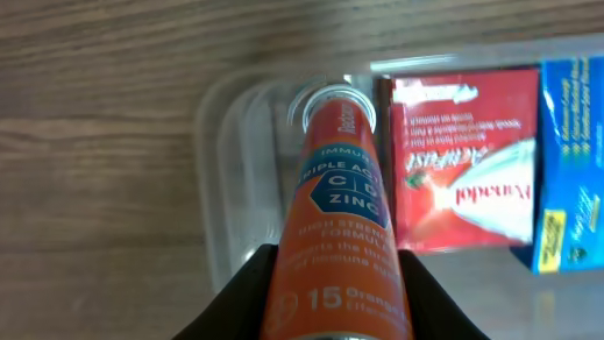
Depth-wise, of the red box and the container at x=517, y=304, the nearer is the red box.
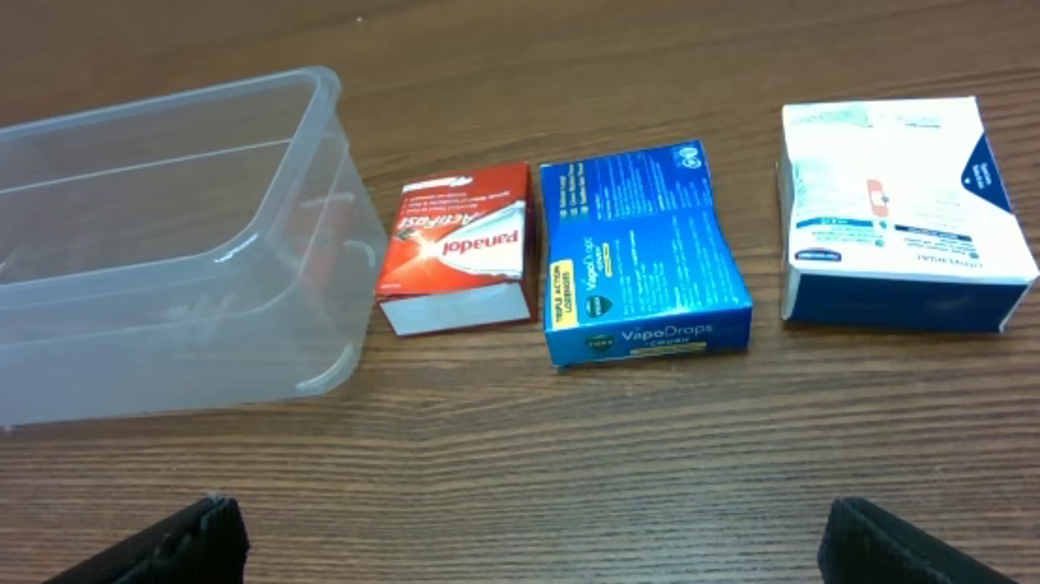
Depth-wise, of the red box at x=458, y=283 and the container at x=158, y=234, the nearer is the red box.
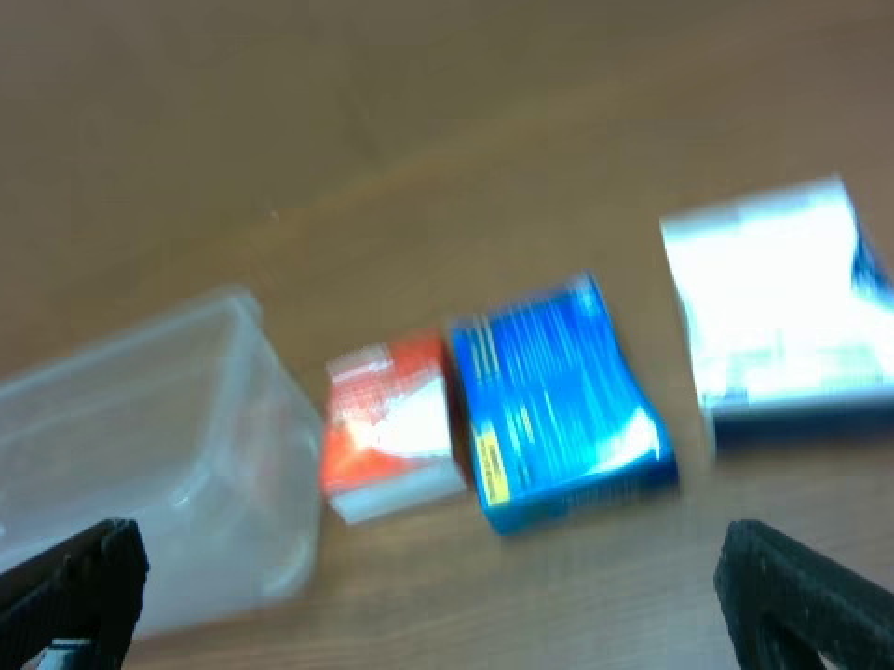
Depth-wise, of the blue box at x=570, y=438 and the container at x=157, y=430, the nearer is the blue box.
